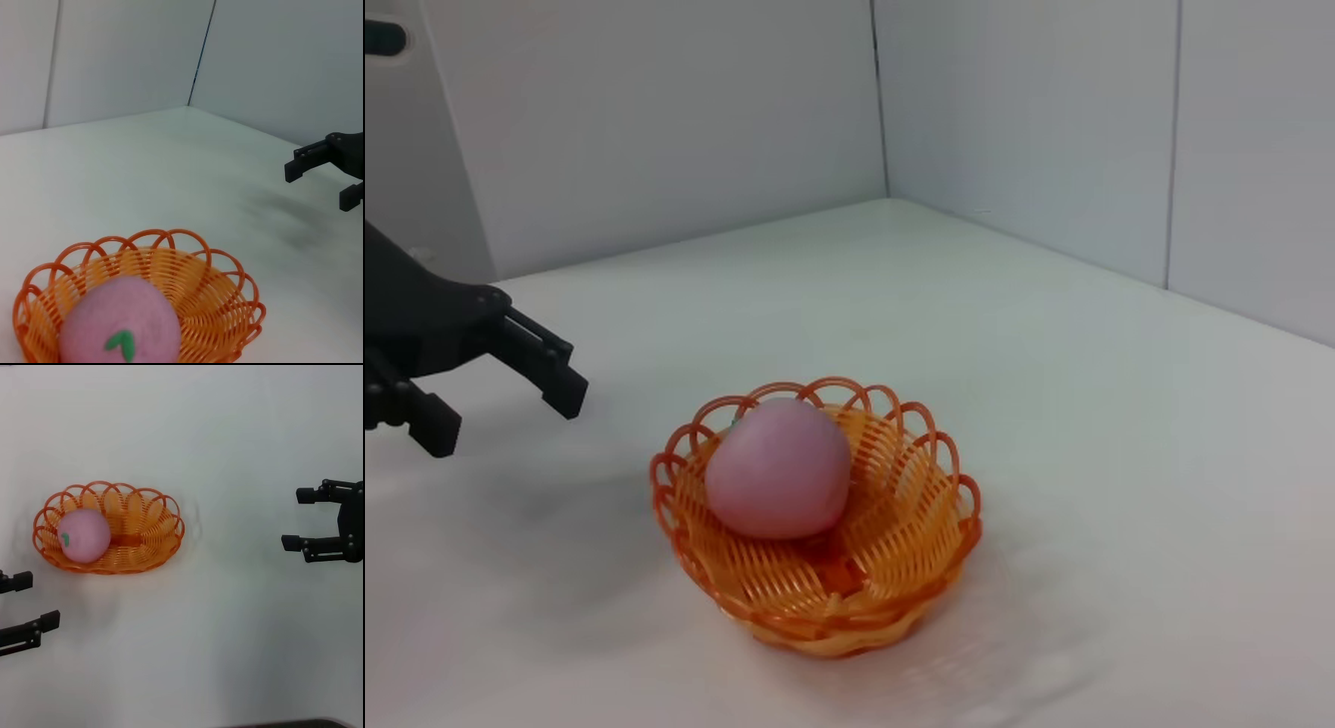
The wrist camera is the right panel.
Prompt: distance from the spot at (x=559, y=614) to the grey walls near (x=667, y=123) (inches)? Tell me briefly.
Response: Close to 23 in.

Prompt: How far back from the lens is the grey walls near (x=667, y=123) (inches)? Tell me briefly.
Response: Roughly 33 in from the viewpoint.

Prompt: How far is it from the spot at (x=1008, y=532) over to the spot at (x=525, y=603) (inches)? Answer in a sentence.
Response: The distance is about 8 in.

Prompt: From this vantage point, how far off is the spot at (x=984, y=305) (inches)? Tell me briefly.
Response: About 26 in.

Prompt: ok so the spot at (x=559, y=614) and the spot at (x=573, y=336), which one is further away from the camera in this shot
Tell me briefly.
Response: The spot at (x=573, y=336), by depth.

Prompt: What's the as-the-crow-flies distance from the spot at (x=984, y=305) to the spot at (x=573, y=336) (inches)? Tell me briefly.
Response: approx 12 in

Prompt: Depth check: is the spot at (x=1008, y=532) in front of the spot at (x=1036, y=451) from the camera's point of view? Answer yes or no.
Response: Yes

